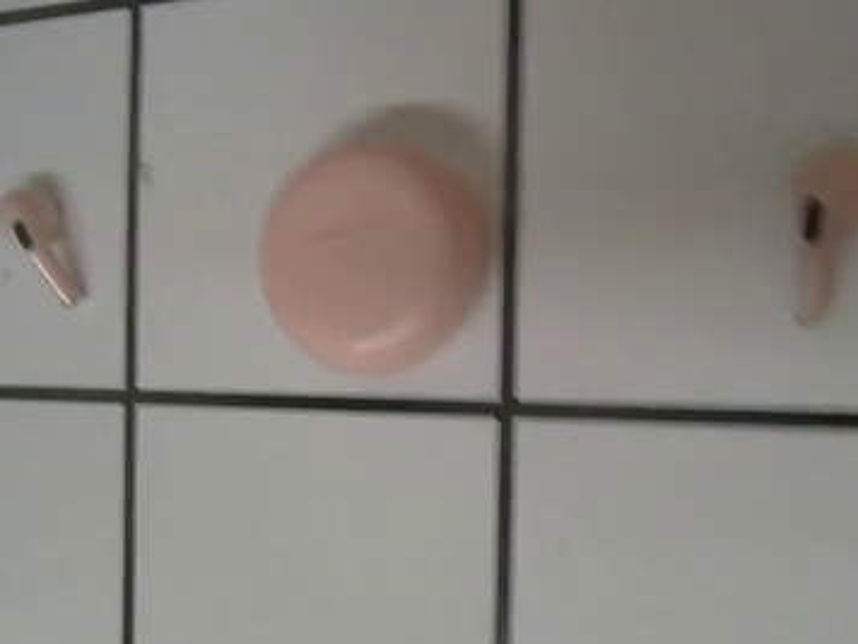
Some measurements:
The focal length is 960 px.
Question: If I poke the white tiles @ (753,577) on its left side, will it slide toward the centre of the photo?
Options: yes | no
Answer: no

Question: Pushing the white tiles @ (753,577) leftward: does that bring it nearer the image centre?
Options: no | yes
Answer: yes

